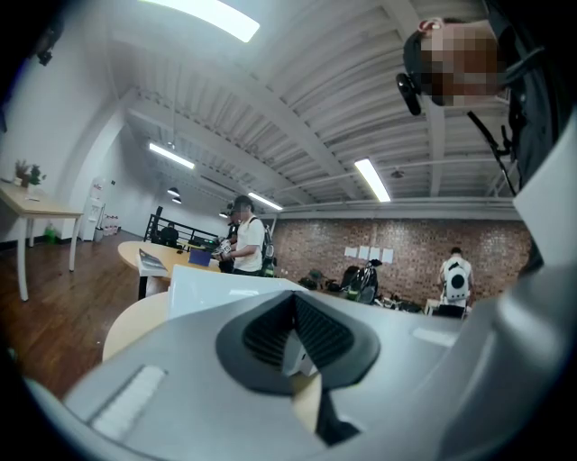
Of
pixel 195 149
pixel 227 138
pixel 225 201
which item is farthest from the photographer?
pixel 225 201

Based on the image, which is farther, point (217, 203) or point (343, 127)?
point (217, 203)

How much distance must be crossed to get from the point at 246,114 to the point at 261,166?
1194 millimetres

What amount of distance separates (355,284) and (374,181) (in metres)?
1.317

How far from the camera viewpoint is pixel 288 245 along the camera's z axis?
14.237 feet

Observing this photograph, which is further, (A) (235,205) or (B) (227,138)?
(B) (227,138)

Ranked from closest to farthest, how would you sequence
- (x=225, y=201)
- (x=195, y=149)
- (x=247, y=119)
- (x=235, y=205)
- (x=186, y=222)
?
(x=235, y=205) → (x=247, y=119) → (x=195, y=149) → (x=186, y=222) → (x=225, y=201)

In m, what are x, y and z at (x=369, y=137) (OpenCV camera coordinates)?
(1.128, -1.215, 1.507)

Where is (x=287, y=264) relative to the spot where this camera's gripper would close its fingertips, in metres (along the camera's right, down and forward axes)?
(-0.022, 1.167, 3.966)

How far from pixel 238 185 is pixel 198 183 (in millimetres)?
1401

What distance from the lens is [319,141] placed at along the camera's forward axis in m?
1.802

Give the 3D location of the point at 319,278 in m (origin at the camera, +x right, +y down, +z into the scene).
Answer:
(0.782, 1.320, 3.126)

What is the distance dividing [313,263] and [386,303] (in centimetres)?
247.5

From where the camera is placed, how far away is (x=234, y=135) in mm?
2092

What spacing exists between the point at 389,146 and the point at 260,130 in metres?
1.985

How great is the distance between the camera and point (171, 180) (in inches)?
138.17

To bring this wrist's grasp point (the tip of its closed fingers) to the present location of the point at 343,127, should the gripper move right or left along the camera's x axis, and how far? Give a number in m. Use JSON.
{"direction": "right", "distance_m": 0.747}

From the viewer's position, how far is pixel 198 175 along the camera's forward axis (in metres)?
3.527

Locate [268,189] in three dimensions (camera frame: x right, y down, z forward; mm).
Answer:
(-597, -1095, 4063)

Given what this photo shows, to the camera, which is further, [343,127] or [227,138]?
[227,138]

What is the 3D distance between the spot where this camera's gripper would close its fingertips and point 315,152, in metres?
2.015

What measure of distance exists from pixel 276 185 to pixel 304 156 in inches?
38.63

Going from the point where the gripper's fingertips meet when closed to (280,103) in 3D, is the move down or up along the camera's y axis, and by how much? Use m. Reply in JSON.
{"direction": "up", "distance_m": 1.524}

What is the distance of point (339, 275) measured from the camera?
2851mm

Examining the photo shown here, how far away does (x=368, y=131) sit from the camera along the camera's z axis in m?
1.421

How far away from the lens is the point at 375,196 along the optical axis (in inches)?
112.84

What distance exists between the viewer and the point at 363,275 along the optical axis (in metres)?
1.177
